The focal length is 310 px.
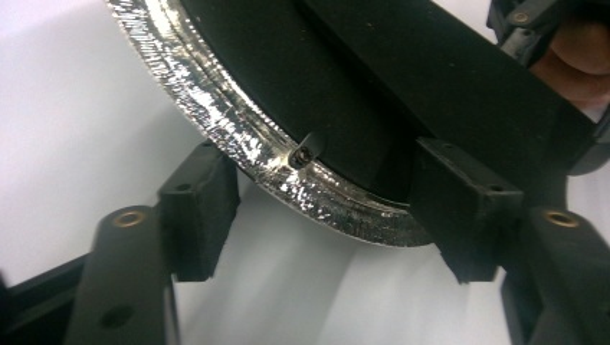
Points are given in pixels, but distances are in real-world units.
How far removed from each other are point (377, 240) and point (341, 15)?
75mm

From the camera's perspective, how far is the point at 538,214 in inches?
2.78

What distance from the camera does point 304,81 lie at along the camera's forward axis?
0.097 m

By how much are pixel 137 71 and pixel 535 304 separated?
16.6 centimetres

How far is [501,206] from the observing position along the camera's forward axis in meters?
0.073

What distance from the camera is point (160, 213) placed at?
7.4 centimetres

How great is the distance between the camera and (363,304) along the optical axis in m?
0.120

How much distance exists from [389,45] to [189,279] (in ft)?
0.324

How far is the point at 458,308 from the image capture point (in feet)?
0.428

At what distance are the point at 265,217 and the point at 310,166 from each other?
0.040 metres

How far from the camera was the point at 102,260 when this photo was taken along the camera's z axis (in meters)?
0.060

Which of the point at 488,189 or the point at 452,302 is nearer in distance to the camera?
the point at 488,189

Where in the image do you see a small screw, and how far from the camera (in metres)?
[302,153], 0.093 metres

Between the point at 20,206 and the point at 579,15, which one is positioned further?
the point at 579,15

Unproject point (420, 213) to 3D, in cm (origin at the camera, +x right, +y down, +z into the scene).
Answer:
(3.6, 1.3, 9.7)

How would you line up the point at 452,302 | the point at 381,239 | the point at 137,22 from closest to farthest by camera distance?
1. the point at 137,22
2. the point at 381,239
3. the point at 452,302

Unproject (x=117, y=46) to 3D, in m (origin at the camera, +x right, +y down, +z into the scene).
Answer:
(-0.089, -0.060, 0.147)

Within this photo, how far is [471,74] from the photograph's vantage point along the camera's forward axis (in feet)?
0.392
